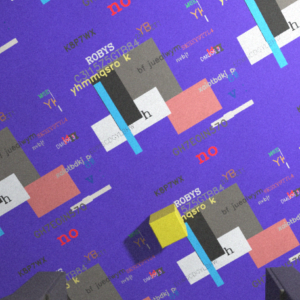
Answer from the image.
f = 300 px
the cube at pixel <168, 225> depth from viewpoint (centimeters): 29.7
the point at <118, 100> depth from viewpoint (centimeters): 31.4
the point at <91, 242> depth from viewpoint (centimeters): 33.3
